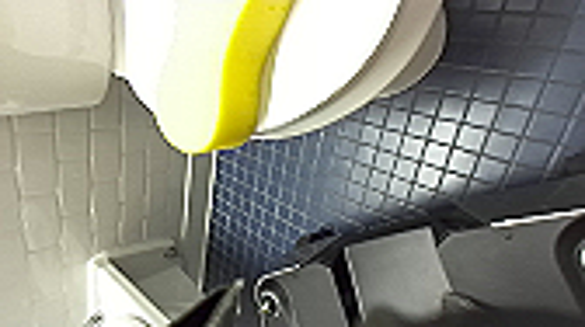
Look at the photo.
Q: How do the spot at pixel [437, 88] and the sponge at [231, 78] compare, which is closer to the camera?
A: sponge at [231, 78]
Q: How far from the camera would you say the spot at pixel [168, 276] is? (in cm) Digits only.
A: 110.0
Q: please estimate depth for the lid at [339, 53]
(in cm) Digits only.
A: 28.8
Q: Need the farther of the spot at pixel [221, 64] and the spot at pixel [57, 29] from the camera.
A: spot at pixel [57, 29]
